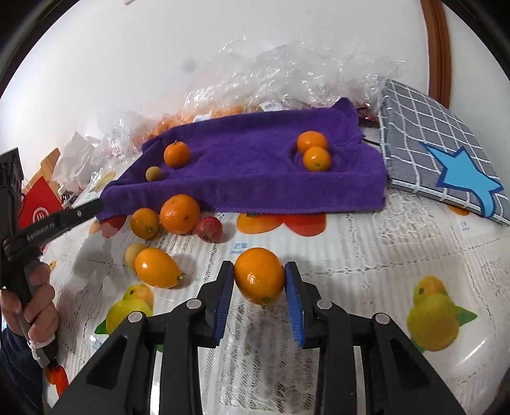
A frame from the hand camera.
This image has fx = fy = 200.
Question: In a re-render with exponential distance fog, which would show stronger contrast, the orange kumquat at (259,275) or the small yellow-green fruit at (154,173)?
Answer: The orange kumquat

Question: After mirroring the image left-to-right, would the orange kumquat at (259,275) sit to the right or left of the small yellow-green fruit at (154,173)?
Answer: Left

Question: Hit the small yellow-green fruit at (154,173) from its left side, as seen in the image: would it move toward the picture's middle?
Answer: Yes

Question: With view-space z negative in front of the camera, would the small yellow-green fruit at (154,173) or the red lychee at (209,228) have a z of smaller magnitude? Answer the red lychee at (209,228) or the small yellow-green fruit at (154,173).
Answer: The red lychee

